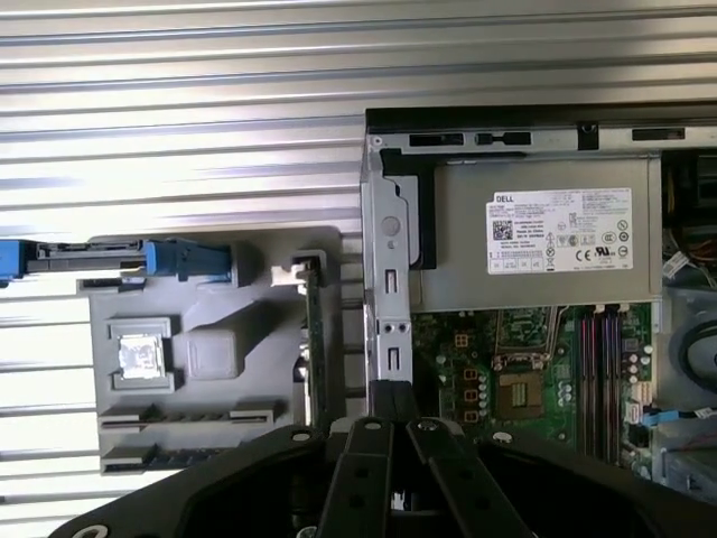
**How wide does the white label located at (541, 230) measure, in centimeters?**
4.2

**Before I go further, how long is the white label located at (541, 230), in centimeters?**
7.7

